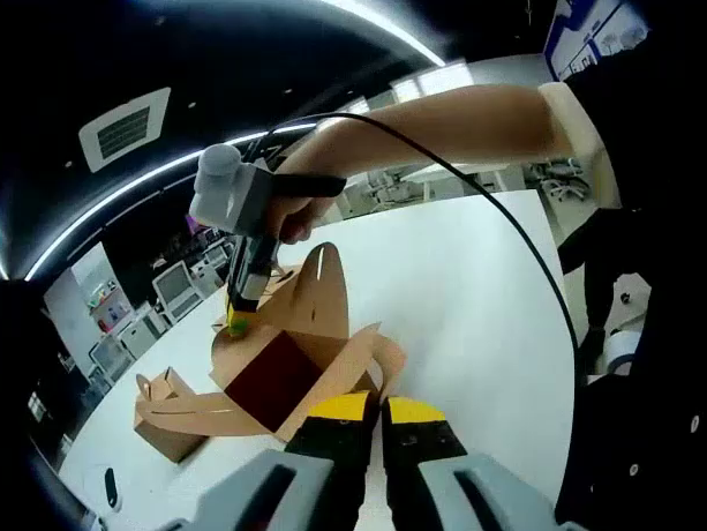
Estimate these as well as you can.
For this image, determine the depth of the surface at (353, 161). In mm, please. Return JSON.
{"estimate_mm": 217}
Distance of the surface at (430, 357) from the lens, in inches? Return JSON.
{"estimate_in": 9.4}
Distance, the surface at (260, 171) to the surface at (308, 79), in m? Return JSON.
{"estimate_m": 3.800}
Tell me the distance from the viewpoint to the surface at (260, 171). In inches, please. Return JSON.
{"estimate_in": 7.7}
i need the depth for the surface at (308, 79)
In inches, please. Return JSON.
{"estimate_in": 110.3}
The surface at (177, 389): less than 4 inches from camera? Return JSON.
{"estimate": false}
